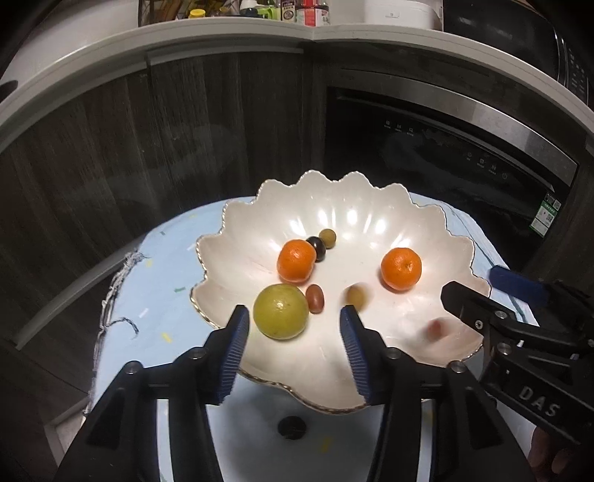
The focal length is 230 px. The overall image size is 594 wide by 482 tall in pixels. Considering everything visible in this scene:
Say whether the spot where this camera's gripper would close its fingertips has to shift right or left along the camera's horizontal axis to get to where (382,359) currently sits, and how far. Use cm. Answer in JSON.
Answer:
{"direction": "right", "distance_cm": 3.3}

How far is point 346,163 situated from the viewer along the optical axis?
1.827ft

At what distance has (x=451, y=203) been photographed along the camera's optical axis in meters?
0.404

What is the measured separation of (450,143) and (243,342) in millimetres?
475

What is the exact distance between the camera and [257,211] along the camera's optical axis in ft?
0.874

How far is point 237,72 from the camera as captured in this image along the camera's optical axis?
13.07 inches

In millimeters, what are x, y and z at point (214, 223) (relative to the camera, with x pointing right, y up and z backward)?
(-122, 44, -330)

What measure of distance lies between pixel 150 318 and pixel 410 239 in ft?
1.065

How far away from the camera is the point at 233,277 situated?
223 mm

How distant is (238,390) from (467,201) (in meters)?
0.515

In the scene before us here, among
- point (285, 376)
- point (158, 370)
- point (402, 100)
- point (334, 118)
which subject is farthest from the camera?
point (334, 118)

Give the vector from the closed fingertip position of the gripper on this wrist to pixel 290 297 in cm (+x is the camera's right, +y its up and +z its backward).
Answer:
(-0.2, -0.2, -5.0)

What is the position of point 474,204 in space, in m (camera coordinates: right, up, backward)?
(0.378, 0.101, -0.360)

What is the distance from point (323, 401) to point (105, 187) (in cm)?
43.1

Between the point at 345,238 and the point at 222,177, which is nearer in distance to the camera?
the point at 345,238

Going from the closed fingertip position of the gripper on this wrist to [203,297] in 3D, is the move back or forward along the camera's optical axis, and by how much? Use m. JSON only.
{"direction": "forward", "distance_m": 0.037}

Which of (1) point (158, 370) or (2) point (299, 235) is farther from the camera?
(2) point (299, 235)

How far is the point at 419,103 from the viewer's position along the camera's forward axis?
1.071 feet

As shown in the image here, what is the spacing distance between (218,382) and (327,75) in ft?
1.994

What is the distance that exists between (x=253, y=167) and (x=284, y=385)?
0.484 metres

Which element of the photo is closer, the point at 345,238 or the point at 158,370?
the point at 158,370

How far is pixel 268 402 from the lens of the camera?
16.1 centimetres

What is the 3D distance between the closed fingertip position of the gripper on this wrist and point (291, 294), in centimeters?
5.2

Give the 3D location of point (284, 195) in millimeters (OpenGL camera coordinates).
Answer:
(-12, 73, -284)

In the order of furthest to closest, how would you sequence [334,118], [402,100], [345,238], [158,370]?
1. [334,118]
2. [402,100]
3. [345,238]
4. [158,370]

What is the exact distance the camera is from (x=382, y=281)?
24.3 cm

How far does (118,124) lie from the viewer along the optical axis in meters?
0.242
